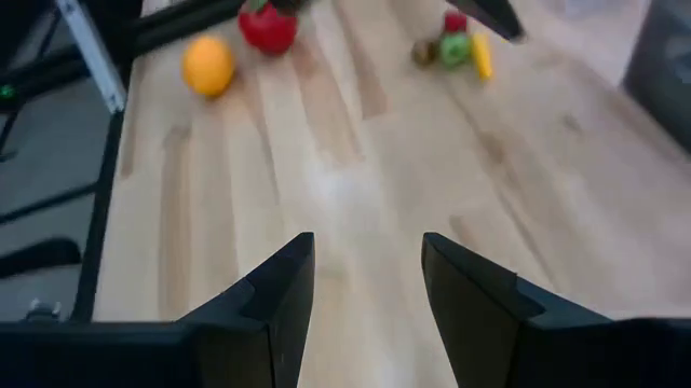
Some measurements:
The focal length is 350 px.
object width the yellow fruit at (207, 58):
6 cm
estimated depth of the yellow fruit at (207, 58):
39 cm
